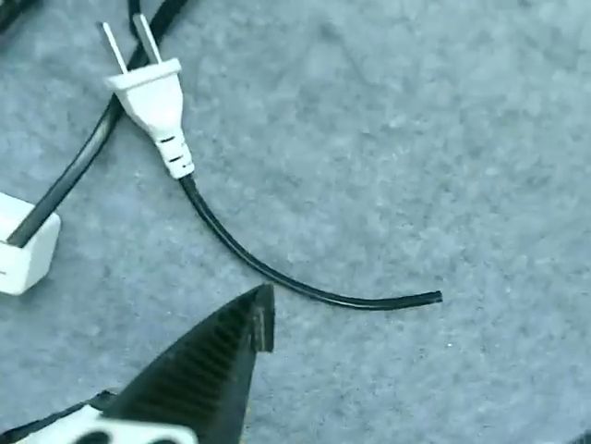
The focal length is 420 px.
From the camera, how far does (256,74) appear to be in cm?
14.7

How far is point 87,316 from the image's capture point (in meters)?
0.173

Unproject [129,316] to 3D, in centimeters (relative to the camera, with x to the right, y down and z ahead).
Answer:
(-7.3, 3.9, 17.4)

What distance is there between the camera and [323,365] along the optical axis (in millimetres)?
188

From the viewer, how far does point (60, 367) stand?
18.0 cm

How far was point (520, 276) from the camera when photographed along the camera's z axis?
0.589 feet

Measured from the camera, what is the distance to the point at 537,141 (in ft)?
0.528

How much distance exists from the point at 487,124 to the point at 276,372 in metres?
0.136

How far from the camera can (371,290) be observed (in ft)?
0.582

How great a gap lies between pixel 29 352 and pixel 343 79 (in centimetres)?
17.1

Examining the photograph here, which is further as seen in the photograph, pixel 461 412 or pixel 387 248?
pixel 461 412

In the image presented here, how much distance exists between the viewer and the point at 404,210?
0.167 metres

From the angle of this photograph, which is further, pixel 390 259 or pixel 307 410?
pixel 307 410

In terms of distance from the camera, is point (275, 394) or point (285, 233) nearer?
point (285, 233)

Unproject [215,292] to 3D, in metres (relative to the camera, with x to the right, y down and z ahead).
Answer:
(-0.038, 0.029, 0.173)

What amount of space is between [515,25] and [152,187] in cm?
14.4

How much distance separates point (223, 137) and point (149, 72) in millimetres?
32
